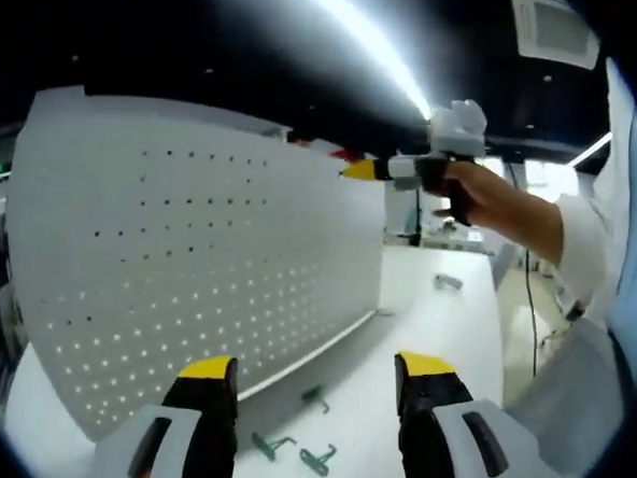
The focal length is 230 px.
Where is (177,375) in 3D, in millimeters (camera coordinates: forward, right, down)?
(195, -167, 158)

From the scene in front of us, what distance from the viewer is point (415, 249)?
1807 mm

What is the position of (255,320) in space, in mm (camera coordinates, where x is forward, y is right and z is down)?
(292, -86, 111)

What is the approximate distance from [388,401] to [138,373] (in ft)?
1.103

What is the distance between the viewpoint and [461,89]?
227.2 cm

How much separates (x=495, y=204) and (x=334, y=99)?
3250mm

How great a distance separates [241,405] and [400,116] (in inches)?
162.69

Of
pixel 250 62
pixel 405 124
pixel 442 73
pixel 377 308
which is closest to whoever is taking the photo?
pixel 377 308

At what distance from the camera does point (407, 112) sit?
3.165 m

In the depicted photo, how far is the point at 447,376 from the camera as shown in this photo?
0.244 feet

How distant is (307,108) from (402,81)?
4.714ft

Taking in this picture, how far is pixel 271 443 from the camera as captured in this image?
190 mm

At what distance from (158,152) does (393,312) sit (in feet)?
2.079

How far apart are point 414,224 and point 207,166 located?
2.212 m

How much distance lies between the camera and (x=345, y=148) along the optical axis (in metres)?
4.490

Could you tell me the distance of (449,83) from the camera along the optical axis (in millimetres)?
2204

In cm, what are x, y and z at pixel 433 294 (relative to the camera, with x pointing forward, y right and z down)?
(72.6, 41.0, 19.3)

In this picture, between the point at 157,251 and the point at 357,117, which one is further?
the point at 357,117

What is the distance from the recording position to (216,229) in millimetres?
243

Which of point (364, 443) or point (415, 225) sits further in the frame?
point (415, 225)

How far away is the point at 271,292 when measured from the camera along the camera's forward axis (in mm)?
313

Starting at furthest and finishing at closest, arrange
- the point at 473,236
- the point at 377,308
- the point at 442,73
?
the point at 473,236, the point at 442,73, the point at 377,308

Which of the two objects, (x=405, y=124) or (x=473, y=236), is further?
(x=405, y=124)
